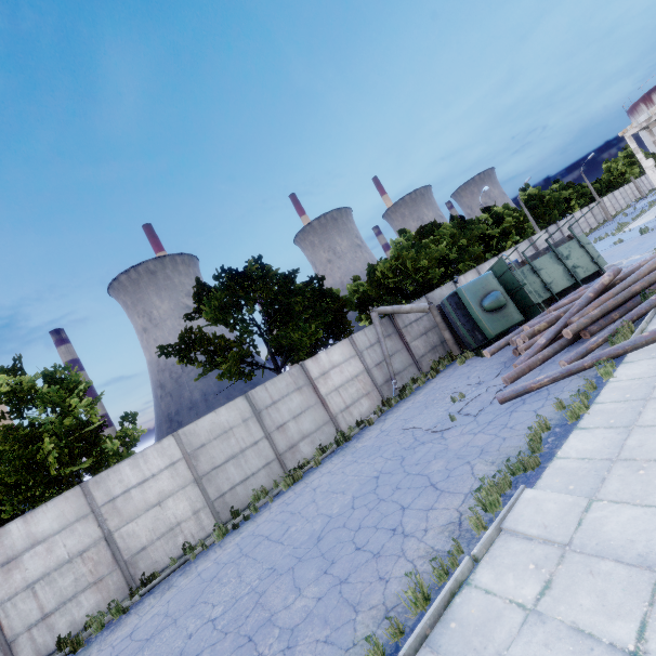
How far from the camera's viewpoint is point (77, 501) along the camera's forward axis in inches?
429

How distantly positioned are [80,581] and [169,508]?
9.21ft

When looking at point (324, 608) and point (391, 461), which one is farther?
point (391, 461)

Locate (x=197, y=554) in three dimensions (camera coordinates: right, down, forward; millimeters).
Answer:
(-4132, 7186, 11139)

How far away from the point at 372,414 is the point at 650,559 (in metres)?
11.7

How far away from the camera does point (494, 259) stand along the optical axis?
955 inches

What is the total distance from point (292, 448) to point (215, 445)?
3.08 m

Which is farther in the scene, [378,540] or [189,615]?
[189,615]

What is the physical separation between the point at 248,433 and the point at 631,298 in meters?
15.0

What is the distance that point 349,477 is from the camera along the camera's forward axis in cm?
1069

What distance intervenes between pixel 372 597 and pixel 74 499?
10129 mm

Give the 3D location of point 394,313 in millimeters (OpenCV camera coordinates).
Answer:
(3511, -776, 18211)

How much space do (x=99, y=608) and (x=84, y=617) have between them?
35 centimetres

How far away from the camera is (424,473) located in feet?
27.9

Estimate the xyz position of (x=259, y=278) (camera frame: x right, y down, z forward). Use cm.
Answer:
(-317, -228, 1599)

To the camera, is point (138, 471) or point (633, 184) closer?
point (138, 471)

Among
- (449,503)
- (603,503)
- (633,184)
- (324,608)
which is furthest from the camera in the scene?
(633,184)

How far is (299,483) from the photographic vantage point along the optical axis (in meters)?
12.6

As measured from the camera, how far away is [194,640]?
6980 mm

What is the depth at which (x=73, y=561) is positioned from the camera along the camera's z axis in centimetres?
1047

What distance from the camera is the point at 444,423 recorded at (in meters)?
10.7

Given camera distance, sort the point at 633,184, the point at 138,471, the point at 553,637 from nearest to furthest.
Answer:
the point at 553,637 → the point at 138,471 → the point at 633,184

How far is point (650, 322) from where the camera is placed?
10028 millimetres
